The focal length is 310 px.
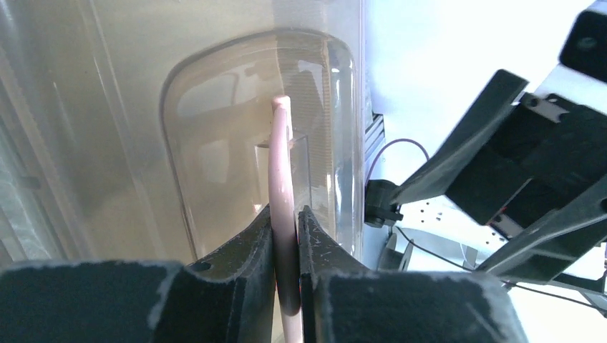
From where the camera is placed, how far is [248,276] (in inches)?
2.67

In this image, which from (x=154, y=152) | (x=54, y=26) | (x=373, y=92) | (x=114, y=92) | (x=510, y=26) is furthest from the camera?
(x=373, y=92)

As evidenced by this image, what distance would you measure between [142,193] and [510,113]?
0.251 metres

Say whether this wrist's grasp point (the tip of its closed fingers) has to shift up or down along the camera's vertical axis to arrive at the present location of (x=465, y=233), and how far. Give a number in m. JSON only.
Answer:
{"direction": "down", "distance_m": 0.084}

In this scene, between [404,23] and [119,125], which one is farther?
[404,23]

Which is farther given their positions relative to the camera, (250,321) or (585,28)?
(585,28)

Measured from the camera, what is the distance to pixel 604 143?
185 mm

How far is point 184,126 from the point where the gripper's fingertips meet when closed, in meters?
0.091

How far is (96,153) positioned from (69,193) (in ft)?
0.074

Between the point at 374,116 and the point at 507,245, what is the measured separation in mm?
695

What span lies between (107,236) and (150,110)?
0.073 m

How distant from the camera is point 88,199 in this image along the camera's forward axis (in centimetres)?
15.7

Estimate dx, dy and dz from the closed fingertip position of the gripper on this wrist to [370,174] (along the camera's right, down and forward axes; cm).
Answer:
(18.5, -1.4, 66.8)

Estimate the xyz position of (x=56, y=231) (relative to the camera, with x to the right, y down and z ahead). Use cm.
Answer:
(-11.9, 2.8, 14.8)

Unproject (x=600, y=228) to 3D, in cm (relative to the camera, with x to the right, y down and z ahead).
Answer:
(17.3, 3.2, 17.8)

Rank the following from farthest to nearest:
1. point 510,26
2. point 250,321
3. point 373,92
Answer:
point 373,92, point 510,26, point 250,321

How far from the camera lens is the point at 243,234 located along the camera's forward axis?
4.03 inches

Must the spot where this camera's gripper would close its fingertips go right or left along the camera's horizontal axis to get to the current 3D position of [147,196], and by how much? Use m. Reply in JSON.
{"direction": "left", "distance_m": 0.086}

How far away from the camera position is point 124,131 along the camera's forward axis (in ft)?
0.543

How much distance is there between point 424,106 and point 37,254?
76.8 cm

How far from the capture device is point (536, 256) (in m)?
0.194

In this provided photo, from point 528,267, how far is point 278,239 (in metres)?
0.174

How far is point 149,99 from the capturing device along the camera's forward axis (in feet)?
0.565

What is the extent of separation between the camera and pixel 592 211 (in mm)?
165

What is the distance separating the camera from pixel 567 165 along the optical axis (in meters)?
0.196

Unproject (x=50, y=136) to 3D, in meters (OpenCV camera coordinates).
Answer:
(-0.115, -0.017, 0.139)

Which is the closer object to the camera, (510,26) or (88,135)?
(88,135)
